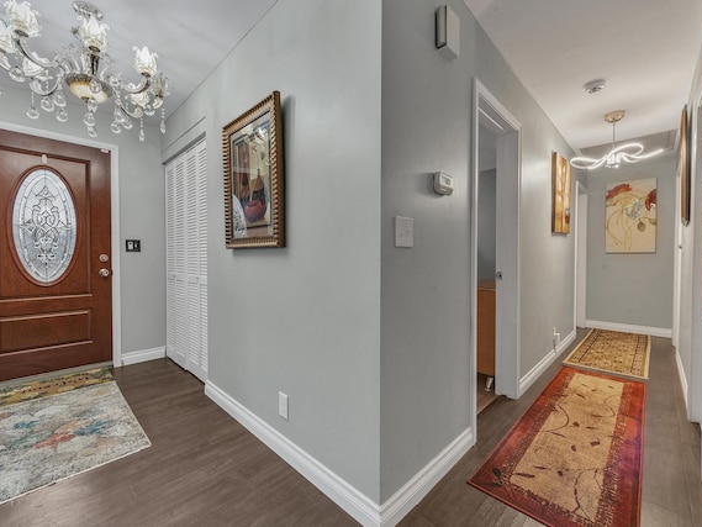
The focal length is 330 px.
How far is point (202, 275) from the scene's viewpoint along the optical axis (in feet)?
9.11

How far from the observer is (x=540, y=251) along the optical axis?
308 centimetres

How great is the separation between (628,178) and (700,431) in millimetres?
3805

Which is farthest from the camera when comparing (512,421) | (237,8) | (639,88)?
(639,88)

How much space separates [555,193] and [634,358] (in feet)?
6.44

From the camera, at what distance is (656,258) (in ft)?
15.1

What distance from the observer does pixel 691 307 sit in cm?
250

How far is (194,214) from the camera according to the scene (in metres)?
2.89

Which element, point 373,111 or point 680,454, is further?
point 680,454

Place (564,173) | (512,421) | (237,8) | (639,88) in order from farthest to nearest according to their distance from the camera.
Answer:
(564,173) → (639,88) → (512,421) → (237,8)

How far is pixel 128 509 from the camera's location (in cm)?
142

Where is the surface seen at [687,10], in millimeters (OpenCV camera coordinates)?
(1861, -1404, 1921)

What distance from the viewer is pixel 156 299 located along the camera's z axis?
344 centimetres

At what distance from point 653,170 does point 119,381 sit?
6.74 m

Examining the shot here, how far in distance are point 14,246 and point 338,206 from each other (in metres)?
3.01

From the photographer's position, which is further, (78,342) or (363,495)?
(78,342)

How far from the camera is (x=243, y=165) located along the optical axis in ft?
6.68

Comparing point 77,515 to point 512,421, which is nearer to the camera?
point 77,515

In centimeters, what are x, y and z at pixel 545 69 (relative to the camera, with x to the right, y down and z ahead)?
(142, -142, 249)

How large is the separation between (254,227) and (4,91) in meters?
2.65

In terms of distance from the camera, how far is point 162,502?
4.80ft

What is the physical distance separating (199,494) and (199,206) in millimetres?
2117

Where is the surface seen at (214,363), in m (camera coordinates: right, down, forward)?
(-1.06, 0.77, 2.49)
